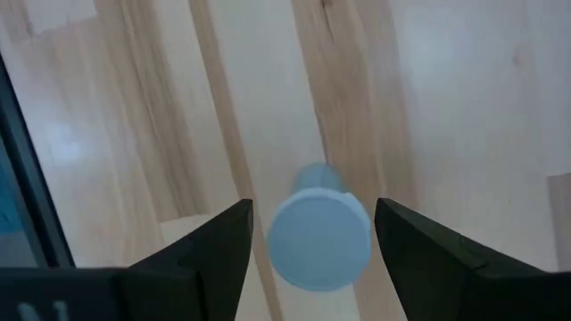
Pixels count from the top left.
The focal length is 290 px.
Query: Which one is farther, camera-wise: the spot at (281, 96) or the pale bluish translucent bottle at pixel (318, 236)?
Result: The spot at (281, 96).
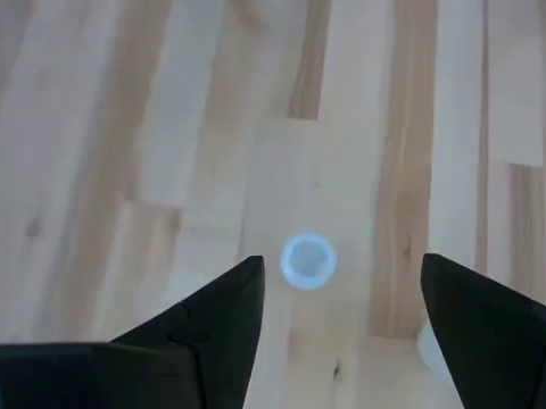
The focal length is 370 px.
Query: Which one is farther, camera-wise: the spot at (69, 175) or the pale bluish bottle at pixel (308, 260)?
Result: The spot at (69, 175).
